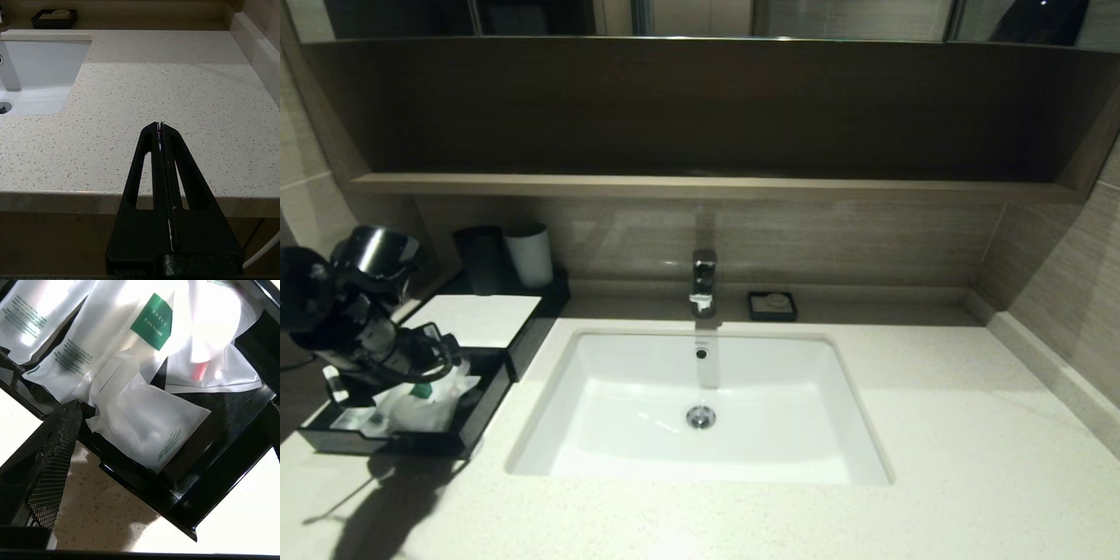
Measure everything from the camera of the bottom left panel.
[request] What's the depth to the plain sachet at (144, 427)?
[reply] ~17.7 centimetres
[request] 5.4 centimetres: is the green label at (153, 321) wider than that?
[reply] No
